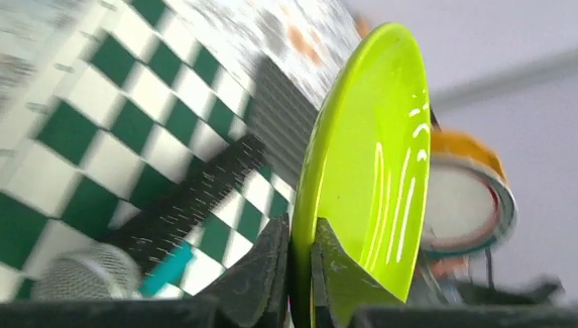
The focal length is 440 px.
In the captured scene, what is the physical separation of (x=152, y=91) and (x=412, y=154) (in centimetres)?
23.3

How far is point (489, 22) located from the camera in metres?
0.806

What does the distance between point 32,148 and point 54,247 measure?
63mm

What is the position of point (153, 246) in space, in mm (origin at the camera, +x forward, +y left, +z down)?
(281, 87, 53)

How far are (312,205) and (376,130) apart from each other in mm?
94

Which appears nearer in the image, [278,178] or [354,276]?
[354,276]

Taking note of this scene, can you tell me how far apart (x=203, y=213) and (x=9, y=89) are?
5.76 inches

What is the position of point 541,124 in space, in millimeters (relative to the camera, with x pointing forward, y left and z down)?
(878, -525, -82)

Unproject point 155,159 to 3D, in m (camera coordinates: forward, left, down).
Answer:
(0.349, 0.105, -0.003)

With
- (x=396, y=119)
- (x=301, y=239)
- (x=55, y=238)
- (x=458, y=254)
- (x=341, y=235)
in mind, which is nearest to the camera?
(x=301, y=239)

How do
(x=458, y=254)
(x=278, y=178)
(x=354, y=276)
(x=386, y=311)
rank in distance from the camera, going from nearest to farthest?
(x=386, y=311) < (x=354, y=276) < (x=278, y=178) < (x=458, y=254)

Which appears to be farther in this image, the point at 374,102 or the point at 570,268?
the point at 570,268

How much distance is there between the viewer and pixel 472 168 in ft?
1.747

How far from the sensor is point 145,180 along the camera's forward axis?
1.102 feet

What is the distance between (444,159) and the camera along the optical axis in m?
0.542

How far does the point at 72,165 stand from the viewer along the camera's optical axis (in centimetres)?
29.1

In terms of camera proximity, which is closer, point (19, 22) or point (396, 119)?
point (396, 119)

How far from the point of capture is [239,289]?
0.083m

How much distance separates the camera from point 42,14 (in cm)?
30.0

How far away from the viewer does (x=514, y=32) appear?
0.828 m

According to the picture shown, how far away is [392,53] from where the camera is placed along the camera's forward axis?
0.181 m

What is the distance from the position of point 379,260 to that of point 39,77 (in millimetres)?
244

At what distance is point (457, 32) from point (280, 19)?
17.16 inches
